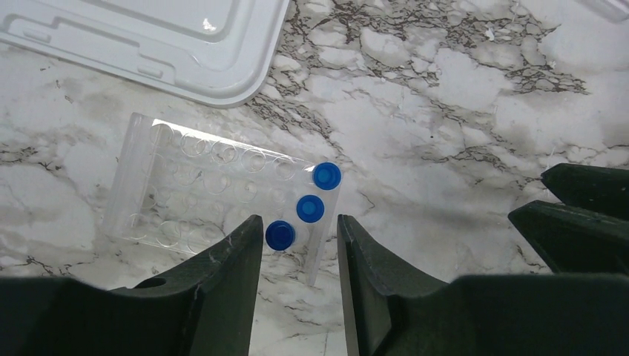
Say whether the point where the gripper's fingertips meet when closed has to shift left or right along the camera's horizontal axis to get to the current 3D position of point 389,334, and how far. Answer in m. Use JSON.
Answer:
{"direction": "right", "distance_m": 0.021}

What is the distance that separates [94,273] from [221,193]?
4.08 inches

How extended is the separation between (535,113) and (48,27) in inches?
13.67

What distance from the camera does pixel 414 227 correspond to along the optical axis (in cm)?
23.9

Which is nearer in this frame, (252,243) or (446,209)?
(252,243)

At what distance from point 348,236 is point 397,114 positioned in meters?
0.147

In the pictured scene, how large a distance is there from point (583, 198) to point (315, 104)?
0.542 ft

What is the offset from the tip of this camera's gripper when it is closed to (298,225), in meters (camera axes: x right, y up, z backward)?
(-0.006, -0.012, -0.083)

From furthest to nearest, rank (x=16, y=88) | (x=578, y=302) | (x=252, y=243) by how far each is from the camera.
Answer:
(x=16, y=88) > (x=252, y=243) > (x=578, y=302)

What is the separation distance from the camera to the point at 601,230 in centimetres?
11.9

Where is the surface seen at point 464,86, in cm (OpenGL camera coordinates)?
(11.2, 7.2, -24.2)

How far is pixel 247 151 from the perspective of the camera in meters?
0.229

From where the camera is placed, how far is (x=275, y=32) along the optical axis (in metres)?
0.220

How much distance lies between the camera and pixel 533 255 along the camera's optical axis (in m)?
0.248

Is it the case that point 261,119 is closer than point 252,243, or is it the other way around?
point 252,243

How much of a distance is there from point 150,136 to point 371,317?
20.6cm

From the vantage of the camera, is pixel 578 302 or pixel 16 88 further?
pixel 16 88

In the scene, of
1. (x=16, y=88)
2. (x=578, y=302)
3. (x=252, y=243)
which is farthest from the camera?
(x=16, y=88)

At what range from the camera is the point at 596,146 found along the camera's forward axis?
0.822 feet

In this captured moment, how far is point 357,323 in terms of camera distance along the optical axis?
0.098 meters

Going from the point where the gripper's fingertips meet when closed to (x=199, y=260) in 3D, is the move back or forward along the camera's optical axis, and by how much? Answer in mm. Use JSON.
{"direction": "back", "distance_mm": 57}

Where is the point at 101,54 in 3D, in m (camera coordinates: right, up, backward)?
(-0.141, 0.083, -0.208)

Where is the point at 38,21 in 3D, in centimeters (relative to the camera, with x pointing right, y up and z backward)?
(-17.8, 10.3, -20.3)

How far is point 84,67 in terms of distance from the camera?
0.220 meters

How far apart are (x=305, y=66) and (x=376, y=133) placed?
0.071 metres

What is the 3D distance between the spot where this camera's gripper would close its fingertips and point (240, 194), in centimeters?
9.3

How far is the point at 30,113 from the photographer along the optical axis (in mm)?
217
